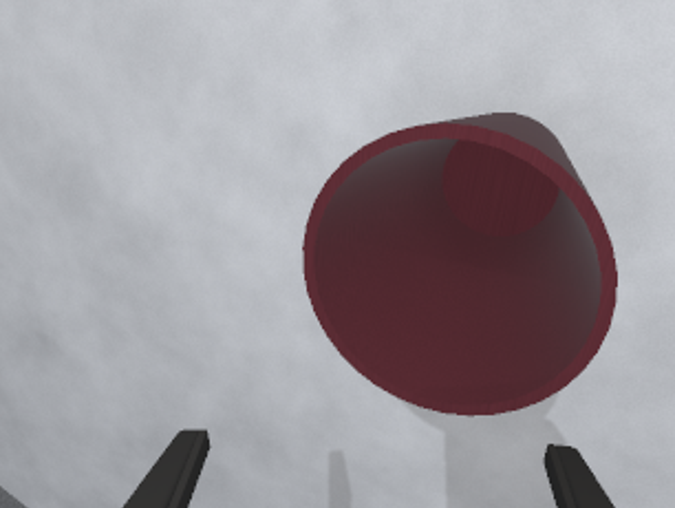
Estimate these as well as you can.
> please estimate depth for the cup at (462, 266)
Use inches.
Approximately 7.4 in.
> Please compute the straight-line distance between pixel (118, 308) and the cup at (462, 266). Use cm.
Straight line: 20.6 cm.
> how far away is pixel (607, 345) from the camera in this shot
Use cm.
Its depth is about 20.9 cm.
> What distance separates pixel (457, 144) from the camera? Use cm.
Roughly 20.1 cm from the viewpoint.
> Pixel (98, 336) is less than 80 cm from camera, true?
yes
